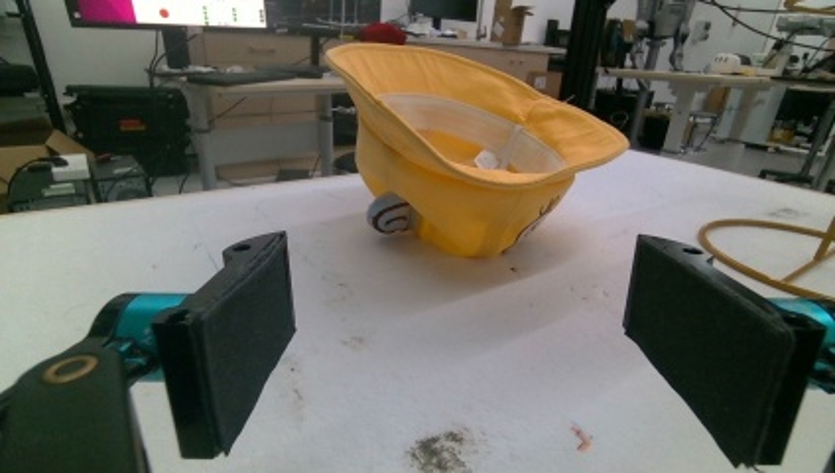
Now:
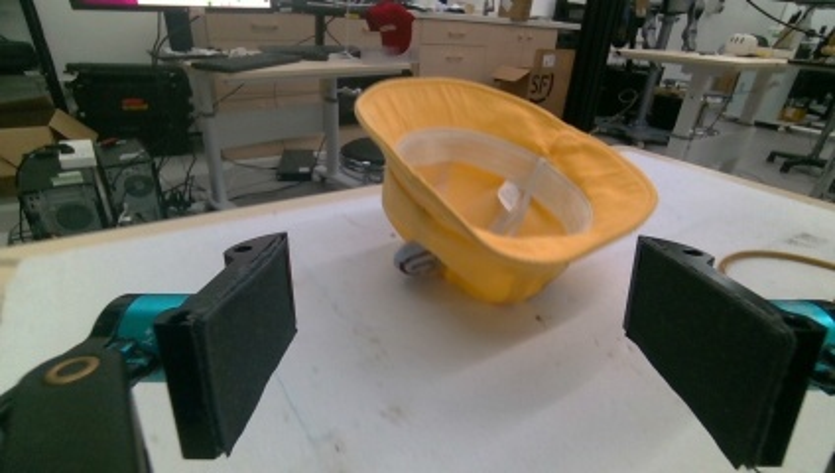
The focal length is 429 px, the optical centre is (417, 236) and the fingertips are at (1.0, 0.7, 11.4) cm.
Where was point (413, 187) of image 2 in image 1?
[378, 118]
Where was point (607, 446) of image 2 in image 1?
[577, 370]
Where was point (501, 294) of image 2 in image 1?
[474, 244]
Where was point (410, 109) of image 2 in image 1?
[385, 72]
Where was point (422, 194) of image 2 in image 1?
[386, 122]
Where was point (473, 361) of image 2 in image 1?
[443, 302]
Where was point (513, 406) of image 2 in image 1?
[480, 338]
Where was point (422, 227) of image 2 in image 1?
[391, 169]
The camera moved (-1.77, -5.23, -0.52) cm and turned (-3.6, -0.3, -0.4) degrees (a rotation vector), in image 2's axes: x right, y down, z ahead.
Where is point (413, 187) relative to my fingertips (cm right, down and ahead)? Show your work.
Same point in image 1: (378, 118)
Lens distortion: small
Corrected for the turn = (378, 118) rotated by (3.6, 0.3, 0.4) degrees = (380, 88)
Parallax in y = 88 - 187 = -99 px
Pixels from centre = 88 - 236 = -148 px
Depth = (focal length · move down - pixels from centre · move ahead) / parallax = (429 · (-5.23) - (-148) · (-0.52)) / (-99) = (-2243.67 - 76.96) / (-99) = -2320.63 / (-99) = 23.4 cm
Right of the camera = (x - centre x) · depth / focal length = (413 - 417) · 23.4 / 429 = -0.2 cm
Down from the camera = (y - centre y) · depth / focal length = (187 - 236) · 23.4 / 429 = -2.7 cm
Offset = (right, down, depth) - fingertips = (-0.2, -2.7, 23.4) - (1.0, 0.7, 11.4) = (-1.2, -3.4, 12.0) cm
Between the fingers? no
